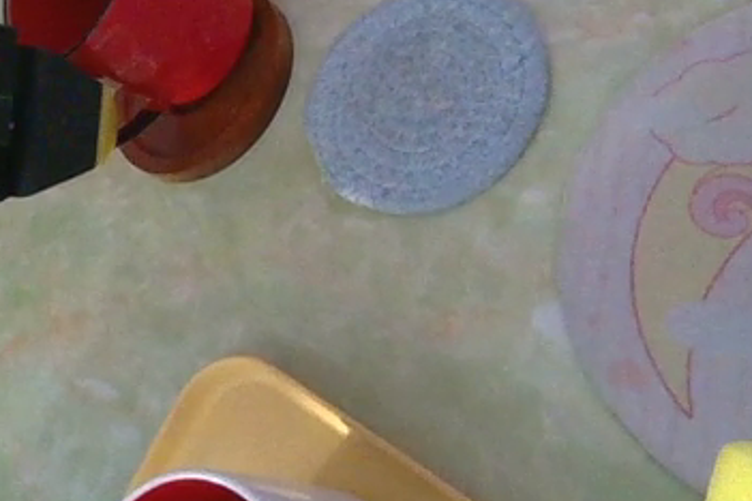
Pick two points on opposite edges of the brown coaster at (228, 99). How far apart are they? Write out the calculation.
Actual size ≈ 9.5 cm
Opposite edges: (161, 176), (288, 28)
Size in the image = √((288 − 161)² + (176 − 28)²) = 195 px
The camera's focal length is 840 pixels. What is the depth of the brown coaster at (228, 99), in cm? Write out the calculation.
Depth = focal length × actual size / size in the image = 840 × 9.5 / 195 = 40.9 cm
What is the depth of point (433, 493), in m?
0.282
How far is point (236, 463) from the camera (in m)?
0.332
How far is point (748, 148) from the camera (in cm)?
27.1
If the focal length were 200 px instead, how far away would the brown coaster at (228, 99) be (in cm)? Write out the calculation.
Depth = focal length × actual size / size in the image = 200 × 9.5 / 195 = 9.7 cm
